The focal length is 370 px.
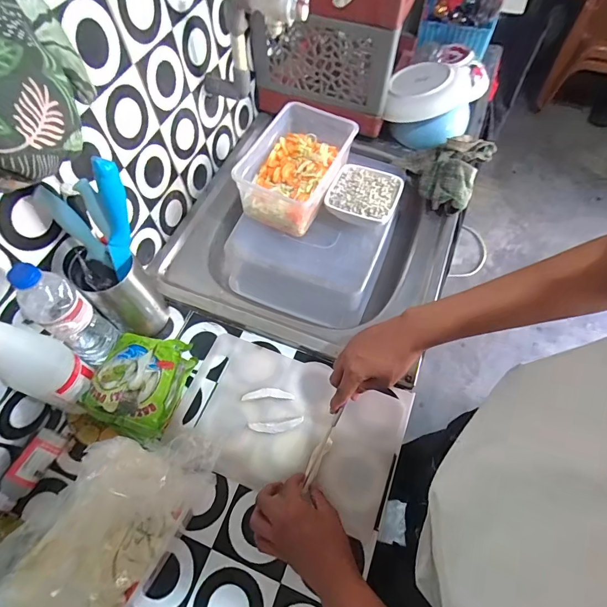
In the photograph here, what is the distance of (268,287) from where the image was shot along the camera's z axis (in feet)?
2.301

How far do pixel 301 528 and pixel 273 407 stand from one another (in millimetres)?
179

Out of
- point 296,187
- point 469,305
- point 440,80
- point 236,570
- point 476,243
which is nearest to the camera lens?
point 469,305

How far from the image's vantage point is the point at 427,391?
1428mm

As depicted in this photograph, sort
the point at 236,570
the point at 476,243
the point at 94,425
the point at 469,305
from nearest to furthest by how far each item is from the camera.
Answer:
the point at 469,305, the point at 236,570, the point at 94,425, the point at 476,243

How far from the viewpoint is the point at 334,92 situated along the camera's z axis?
78.7 centimetres

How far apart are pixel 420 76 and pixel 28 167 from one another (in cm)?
82.0

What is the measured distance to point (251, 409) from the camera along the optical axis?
574 millimetres

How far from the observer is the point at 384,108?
0.786 m

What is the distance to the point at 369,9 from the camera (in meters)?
0.633

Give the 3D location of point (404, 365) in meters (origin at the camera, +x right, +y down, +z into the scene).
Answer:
(0.123, 0.076, 0.456)

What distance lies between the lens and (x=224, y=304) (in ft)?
2.126

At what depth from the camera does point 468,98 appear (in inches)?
34.82

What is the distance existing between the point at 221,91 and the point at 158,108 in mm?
150

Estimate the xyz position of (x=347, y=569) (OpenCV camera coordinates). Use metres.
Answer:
(0.047, 0.282, 0.397)

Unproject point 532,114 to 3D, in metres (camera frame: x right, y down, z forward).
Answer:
(1.424, -1.173, 2.323)

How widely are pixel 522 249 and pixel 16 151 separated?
1907mm

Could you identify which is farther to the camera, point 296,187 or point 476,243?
point 476,243

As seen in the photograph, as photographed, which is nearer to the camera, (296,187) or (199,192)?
(296,187)

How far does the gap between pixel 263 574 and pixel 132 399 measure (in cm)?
29.7

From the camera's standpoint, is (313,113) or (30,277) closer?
(30,277)

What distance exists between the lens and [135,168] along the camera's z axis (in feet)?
1.924

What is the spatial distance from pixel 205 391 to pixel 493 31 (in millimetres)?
1085
